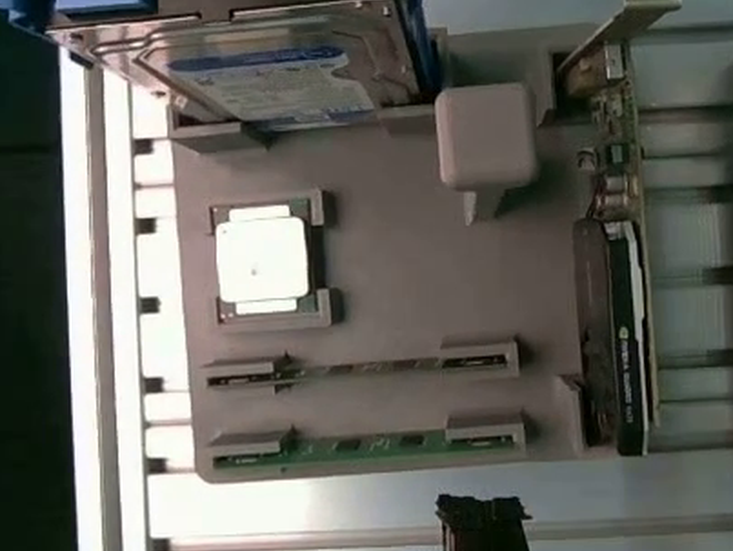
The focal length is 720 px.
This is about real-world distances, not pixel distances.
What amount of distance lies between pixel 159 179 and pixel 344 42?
0.174 metres

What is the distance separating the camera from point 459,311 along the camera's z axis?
340 mm

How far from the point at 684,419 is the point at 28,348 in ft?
3.966

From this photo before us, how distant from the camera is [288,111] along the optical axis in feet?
1.023

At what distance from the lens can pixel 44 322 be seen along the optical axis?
1292 millimetres

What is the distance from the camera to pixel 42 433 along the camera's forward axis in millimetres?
1290

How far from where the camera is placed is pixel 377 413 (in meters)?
0.346

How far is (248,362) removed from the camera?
33.6 centimetres

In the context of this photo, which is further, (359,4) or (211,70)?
(211,70)

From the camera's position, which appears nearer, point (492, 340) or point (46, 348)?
point (492, 340)

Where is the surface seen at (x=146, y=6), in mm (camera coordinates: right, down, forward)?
(-61, -75, 204)

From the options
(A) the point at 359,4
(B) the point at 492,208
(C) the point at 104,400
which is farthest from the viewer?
(C) the point at 104,400

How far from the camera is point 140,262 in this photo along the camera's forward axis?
14.71 inches

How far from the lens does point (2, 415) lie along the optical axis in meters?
1.304

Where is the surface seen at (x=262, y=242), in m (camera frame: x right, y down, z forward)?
(-0.047, -0.016, 0.341)

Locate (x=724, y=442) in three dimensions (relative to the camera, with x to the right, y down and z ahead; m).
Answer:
(0.173, 0.081, 0.330)

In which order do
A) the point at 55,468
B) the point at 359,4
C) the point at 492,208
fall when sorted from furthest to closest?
the point at 55,468
the point at 492,208
the point at 359,4

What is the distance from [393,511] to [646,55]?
256 millimetres

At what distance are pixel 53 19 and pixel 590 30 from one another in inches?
9.35

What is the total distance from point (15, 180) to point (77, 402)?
1061mm

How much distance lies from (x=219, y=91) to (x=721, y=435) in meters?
0.275

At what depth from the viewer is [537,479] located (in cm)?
34.2
